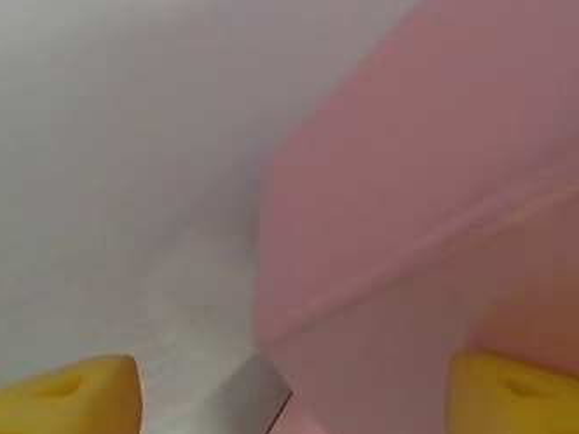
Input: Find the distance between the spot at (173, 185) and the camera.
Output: 15.0cm
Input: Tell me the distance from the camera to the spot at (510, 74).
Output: 8.0cm
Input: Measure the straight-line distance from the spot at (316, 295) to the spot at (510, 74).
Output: 4.3cm
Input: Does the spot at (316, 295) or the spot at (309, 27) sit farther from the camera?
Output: the spot at (309, 27)
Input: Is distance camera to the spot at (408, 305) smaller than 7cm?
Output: no
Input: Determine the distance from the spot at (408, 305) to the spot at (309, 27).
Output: 10.4cm
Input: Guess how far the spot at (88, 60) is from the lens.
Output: 14.4cm
